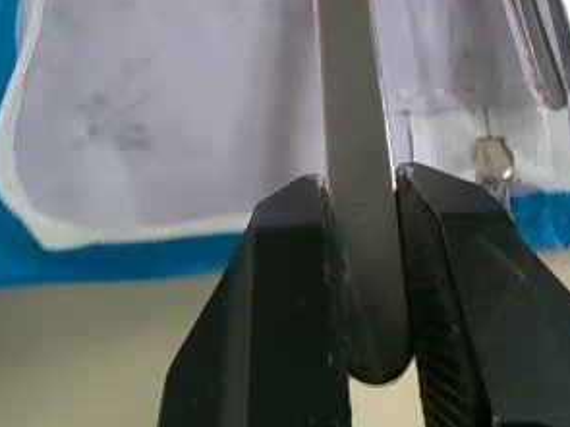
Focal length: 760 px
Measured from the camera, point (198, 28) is 14 centimeters away.
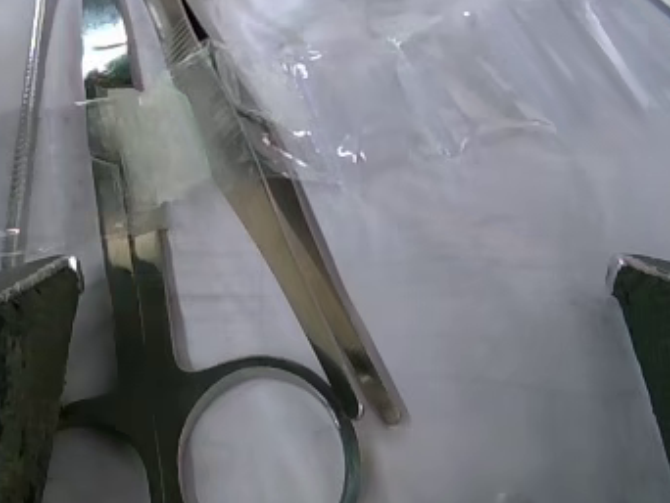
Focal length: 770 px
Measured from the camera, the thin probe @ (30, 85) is 13 centimeters away.
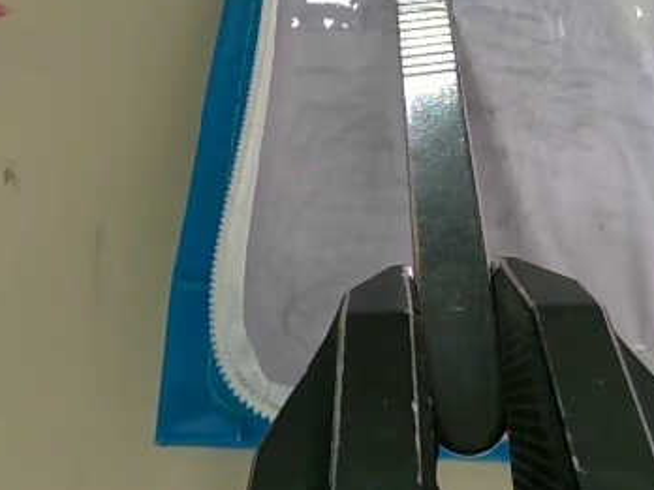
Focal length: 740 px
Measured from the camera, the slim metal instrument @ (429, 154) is 11 centimeters away.
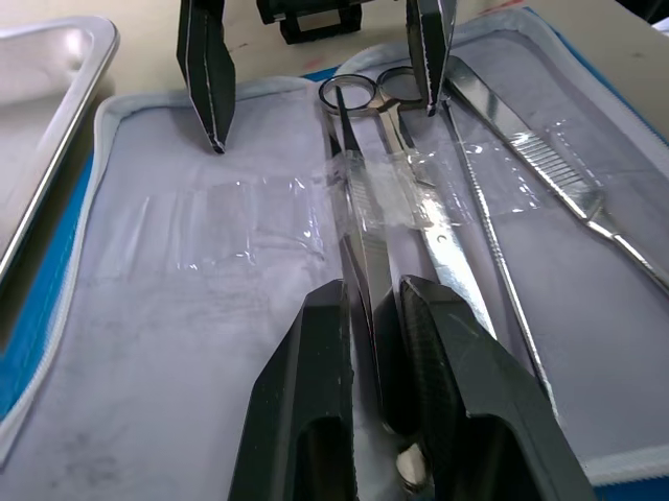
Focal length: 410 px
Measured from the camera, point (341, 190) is 12 centimeters away.
